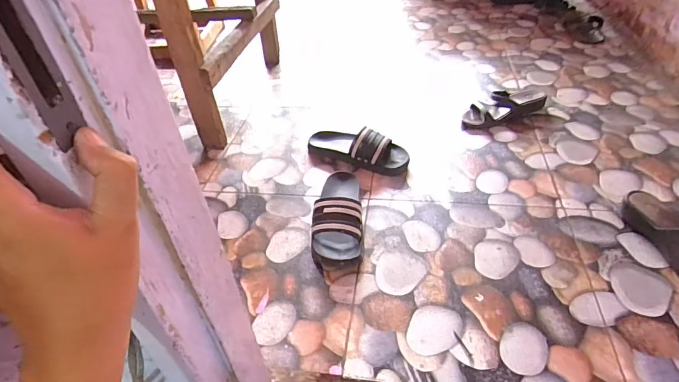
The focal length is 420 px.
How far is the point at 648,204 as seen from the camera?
78.7 centimetres

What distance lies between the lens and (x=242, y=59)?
1.793 meters

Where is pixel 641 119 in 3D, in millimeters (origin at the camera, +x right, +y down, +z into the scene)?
(771, -183, 1070)

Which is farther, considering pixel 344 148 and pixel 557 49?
pixel 557 49

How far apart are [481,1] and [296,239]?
5.421ft

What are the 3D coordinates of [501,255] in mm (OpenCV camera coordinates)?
(300, 120, 777)

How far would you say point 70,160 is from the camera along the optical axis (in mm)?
231

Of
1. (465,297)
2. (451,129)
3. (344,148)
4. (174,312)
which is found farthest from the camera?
(451,129)

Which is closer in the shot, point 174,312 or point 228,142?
point 174,312

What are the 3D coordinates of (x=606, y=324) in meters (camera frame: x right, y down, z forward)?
(0.412, 0.205, 0.646)

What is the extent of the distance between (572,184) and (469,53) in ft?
2.489

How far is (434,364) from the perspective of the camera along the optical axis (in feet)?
2.065

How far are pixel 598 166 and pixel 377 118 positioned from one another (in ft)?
1.842

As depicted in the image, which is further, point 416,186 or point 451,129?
point 451,129

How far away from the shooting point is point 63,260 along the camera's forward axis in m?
0.210

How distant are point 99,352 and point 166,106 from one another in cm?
16.6

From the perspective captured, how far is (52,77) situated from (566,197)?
3.009 ft

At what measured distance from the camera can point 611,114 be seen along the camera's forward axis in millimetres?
1106

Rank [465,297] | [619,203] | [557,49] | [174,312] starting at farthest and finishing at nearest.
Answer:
[557,49] > [619,203] > [465,297] > [174,312]

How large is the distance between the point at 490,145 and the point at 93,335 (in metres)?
0.980

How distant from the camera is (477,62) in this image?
1426mm

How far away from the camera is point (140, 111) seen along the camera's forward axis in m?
0.270

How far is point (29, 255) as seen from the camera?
8.05 inches
